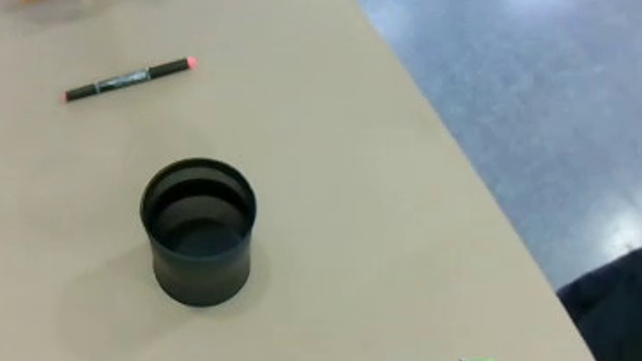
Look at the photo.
As a diptych made by cutting this image in two, which panel omits the pen holder near (198, 202), right or left?
=> right
Which half of the picture (right or left) would you mask so that the pen holder near (198, 202) stays visible?
=> right
